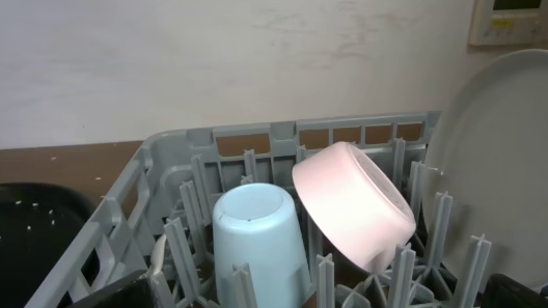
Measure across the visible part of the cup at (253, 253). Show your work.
Real span ≈ 6.7 cm
Endpoints: (214, 259), (303, 246)
Span in pixels = √((303 − 214)² + (259 − 246)²) = 90 px
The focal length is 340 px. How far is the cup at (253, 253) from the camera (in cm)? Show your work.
Depth = focal length × real span ÷ span in pixels = 340 × 6.7 ÷ 90 = 25.3 cm
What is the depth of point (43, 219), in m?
0.40
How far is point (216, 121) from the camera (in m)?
0.62
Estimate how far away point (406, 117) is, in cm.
41.4
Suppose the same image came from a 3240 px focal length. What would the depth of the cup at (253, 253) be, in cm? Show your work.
Depth = focal length × real span ÷ span in pixels = 3240 × 6.7 ÷ 90 = 241.2 cm
